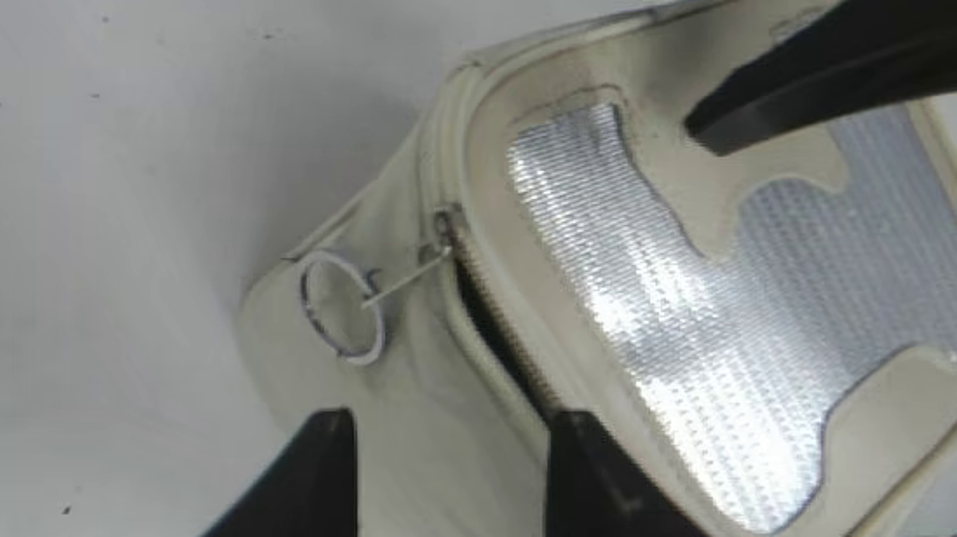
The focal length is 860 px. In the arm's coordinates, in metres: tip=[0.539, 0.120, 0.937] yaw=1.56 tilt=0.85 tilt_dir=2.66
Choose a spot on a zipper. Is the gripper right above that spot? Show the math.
Zipper: pixel (495, 342)
Going straight down, the gripper lands at: (184, 528)
Offset right in the image ≈ 0.033 m
Offset up in the image ≈ 0.033 m
Image right, in the arm's axes = (cos(yaw), sin(yaw)) = (cos(1.56), sin(1.56)) = (0.011, 1.000)
Image up, in the arm's axes = (-sin(yaw), cos(yaw)) = (-1.000, 0.011)
Move = offset right × image right + offset up × image up = 0.033 × (0.011, 1.000) + 0.033 × (-1.000, 0.011) = (-0.033, 0.033) m
New position = tip + move = (0.539, 0.120) + (-0.033, 0.033) = (0.506, 0.153) m
Length of the move = √((-0.033)² + 0.033²) = 0.047 m
Lined up (within 0.02 m)? 0.047 ≥ 0.02, so no
